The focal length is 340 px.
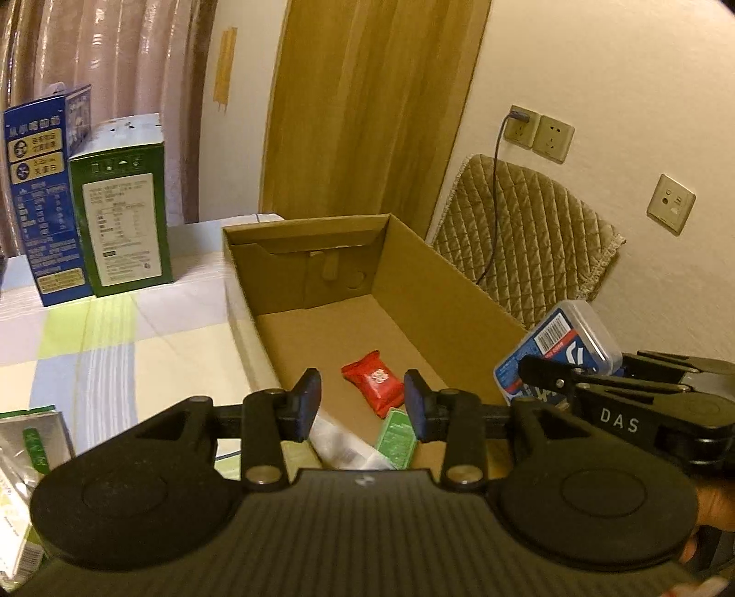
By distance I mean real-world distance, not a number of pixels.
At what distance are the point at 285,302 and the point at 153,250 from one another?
19.7 cm

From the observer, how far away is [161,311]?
1.274ft

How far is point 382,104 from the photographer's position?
0.65m

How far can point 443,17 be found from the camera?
571 mm

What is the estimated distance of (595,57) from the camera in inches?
18.14

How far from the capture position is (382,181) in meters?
0.78

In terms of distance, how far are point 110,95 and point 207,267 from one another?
3.341 ft

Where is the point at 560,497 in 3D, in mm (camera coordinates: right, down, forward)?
(36, 37, 48)

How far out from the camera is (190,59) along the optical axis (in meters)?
0.92

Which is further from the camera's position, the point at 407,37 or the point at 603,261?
the point at 407,37

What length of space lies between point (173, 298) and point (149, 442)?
0.41 m

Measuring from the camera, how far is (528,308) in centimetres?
67.6

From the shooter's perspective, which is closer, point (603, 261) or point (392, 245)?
point (392, 245)

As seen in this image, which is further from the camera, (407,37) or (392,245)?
(407,37)

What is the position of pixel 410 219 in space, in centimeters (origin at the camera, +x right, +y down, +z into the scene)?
(12.4, -20.7, 92.2)

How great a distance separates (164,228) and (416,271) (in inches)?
12.93

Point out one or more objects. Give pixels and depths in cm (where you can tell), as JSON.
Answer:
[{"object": "green carton", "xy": [123, 206], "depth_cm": 33.5}, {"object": "white packet", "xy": [342, 448]}, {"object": "red snack packet", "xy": [375, 381], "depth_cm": 35.3}, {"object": "foil packet", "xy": [27, 454]}, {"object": "blue label", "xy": [556, 348], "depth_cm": 18.3}, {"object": "green packet", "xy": [394, 438], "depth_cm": 26.2}]

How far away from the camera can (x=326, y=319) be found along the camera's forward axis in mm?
446
